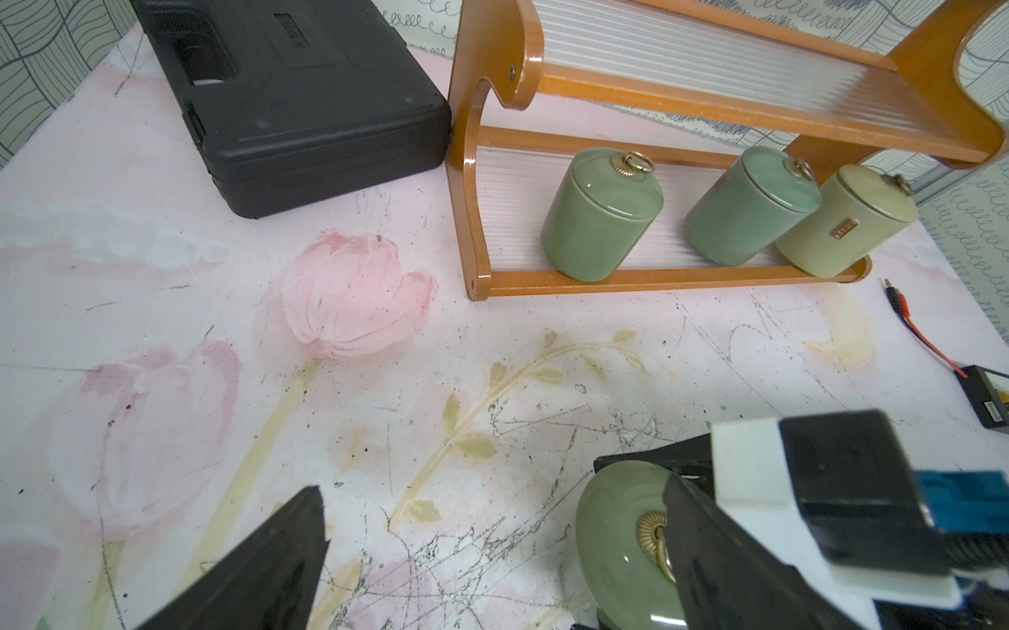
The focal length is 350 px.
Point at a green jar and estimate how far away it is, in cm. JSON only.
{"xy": [867, 211], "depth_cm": 34.0}
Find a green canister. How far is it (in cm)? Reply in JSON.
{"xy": [607, 202], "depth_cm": 24.4}
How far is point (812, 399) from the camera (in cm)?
35.0
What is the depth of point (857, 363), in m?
0.393
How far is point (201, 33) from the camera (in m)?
0.284
